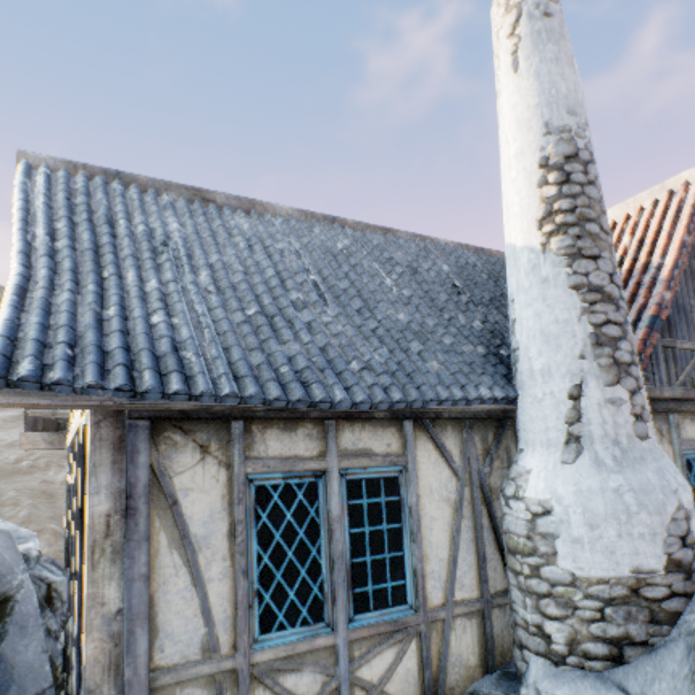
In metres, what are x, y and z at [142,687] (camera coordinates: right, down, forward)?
(-1.42, 2.35, 3.36)

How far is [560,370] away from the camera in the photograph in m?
4.88

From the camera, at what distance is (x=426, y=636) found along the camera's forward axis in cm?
456

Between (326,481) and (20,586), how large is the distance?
3.18 m

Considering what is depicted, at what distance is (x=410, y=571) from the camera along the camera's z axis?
15.3ft

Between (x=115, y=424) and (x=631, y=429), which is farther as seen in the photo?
(x=631, y=429)

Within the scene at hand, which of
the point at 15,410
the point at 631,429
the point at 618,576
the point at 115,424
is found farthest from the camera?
the point at 15,410

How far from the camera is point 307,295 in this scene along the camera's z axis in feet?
18.5

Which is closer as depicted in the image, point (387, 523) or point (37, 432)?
point (387, 523)

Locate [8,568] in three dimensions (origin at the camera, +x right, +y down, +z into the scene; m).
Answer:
(-3.26, 2.13, 4.72)

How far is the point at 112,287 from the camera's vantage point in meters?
4.34

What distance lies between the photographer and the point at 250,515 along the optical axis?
406 cm

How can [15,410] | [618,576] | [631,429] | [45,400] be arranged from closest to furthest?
[45,400], [618,576], [631,429], [15,410]

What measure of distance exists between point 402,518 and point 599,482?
1.73m

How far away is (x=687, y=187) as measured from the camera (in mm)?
7060

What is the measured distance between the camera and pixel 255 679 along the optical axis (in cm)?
377

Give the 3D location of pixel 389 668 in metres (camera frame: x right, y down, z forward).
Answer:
(0.36, 2.81, 4.33)

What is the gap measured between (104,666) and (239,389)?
6.92ft

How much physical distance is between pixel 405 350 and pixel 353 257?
212cm

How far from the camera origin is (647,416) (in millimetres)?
4839

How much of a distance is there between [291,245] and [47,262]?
2930 millimetres

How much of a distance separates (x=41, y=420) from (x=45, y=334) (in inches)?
169

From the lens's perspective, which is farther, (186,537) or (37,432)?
(37,432)
